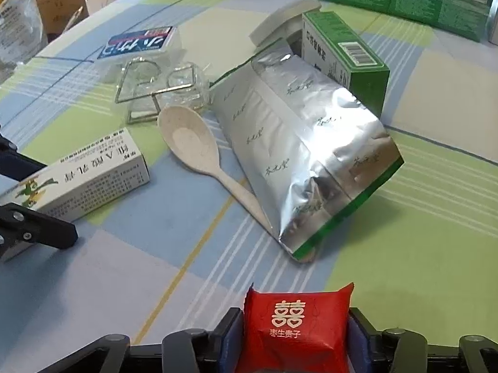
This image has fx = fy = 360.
Tapping the cardboard box seen at 332,48 on its left edge sends it which way, away from the centre or toward the centre of the image? -> away from the centre
Splitting the photo down the middle, which half would be safe to throw away if the cardboard box seen at 332,48 is needed, right or left? -> left
